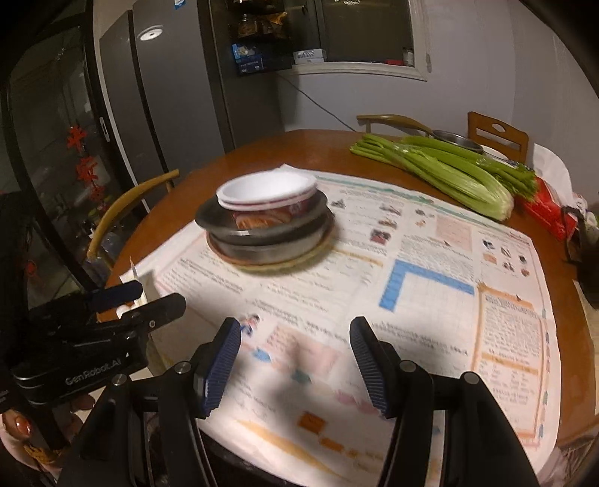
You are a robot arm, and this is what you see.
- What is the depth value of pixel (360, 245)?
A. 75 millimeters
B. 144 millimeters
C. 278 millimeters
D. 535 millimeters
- C
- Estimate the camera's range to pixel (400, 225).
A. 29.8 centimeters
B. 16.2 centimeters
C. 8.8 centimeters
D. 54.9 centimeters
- A
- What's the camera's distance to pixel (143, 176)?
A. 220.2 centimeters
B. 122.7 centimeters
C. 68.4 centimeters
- B
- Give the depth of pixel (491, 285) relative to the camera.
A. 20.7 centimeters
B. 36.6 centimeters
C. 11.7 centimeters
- A
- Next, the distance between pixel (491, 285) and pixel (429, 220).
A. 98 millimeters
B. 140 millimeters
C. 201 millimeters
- B
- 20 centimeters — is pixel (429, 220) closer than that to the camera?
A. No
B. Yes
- A
